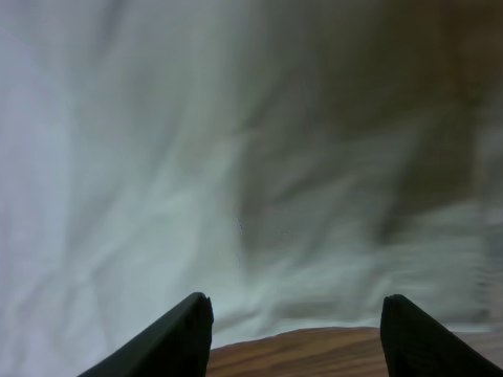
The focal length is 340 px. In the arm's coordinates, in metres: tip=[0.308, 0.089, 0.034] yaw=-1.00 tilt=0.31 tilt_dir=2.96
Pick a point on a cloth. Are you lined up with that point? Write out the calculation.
Cloth: at (267, 153)
Going straight down, the gripper lands at: (321, 209)
Offset right in the image ≈ -0.020 m
Offset up in the image ≈ 0.023 m
Image right, in the arm's axes = (cos(yaw), sin(yaw)) = (cos(-1.00), sin(-1.00)) = (0.540, -0.841)
Image up, in the arm's axes = (-sin(yaw), cos(yaw)) = (0.841, 0.540)
Move = offset right * image right + offset up * image up = -0.020 * (0.540, -0.841) + 0.023 * (0.841, 0.540) = (0.009, 0.029) m
Goal = tip + move = (0.308, 0.089) + (0.009, 0.029) = (0.317, 0.118) m
Length of the move = sqrt(0.009^2 + 0.029^2) = 0.030 m
Lined up (within 0.02 m)? 0.030 >= 0.02, so no
